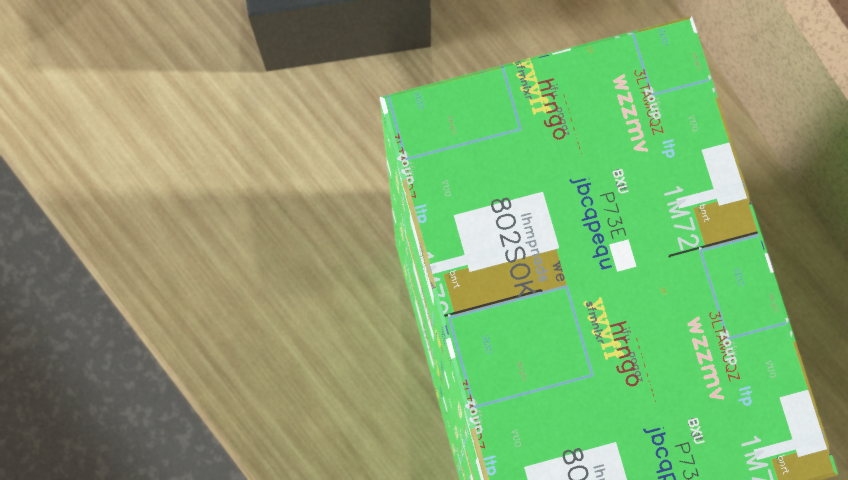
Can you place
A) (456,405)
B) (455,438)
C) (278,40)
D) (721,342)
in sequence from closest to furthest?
(721,342) → (456,405) → (455,438) → (278,40)

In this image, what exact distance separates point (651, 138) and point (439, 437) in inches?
6.70

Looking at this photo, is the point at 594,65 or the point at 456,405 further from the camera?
the point at 456,405

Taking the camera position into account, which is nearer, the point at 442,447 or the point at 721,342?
the point at 721,342

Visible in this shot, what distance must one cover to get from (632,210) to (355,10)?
0.509 feet

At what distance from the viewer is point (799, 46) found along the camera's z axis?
436 mm

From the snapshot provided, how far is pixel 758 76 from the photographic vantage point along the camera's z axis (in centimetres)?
47.8

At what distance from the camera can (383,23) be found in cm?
47.9

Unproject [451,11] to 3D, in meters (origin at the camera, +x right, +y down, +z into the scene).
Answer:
(0.009, -0.072, 0.510)

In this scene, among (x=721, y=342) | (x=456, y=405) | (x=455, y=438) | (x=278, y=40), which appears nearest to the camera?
(x=721, y=342)

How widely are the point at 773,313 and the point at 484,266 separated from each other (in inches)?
2.35

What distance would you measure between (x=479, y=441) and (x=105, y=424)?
1.126 m

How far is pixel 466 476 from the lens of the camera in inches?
16.51

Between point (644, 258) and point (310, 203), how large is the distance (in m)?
0.183

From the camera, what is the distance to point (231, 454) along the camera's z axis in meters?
0.483

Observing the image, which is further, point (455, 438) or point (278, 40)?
point (278, 40)

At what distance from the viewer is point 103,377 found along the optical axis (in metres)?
1.416

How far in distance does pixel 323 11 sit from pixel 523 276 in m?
0.155

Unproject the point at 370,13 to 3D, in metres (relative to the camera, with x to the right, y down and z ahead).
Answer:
(-0.015, -0.066, 0.469)

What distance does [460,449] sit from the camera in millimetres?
412

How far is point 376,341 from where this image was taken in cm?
48.9

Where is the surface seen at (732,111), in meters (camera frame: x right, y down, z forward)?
(0.096, -0.040, 0.503)

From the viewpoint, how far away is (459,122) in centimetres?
34.0
